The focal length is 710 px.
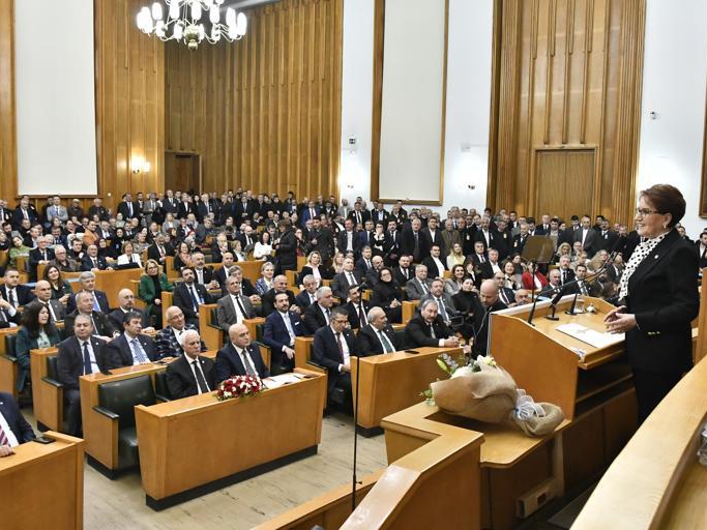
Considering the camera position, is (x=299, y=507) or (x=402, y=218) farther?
(x=402, y=218)

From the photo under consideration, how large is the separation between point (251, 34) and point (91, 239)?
9.71 m

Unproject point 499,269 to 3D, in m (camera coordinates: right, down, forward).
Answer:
(2.09, 0.07, 10.25)

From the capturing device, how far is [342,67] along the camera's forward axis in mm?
17342

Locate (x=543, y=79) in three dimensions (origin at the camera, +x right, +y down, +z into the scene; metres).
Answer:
(3.87, -3.78, 14.56)

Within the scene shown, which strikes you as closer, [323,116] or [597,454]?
[597,454]

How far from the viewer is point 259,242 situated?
39.9 ft

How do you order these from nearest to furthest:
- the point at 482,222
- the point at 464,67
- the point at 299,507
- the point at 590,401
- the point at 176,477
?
the point at 299,507 → the point at 590,401 → the point at 176,477 → the point at 482,222 → the point at 464,67

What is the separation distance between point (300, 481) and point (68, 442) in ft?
5.39

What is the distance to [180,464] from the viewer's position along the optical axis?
14.5 feet

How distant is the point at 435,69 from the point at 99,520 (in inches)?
529

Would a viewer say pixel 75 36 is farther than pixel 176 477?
Yes

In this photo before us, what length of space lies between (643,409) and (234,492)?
2.79 metres

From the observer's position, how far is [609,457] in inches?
162

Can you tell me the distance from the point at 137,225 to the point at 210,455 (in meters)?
9.27

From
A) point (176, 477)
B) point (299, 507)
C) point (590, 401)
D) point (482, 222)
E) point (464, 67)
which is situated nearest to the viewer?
point (299, 507)

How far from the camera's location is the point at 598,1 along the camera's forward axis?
13704mm

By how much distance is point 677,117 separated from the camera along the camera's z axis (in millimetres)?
12906

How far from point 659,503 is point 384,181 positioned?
52.0ft

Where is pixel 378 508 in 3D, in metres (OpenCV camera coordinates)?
(0.07, 0.73, 2.13)

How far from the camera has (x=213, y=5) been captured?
10.9m

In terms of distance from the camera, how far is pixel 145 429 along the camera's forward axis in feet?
14.4

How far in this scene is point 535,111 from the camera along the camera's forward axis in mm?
14725
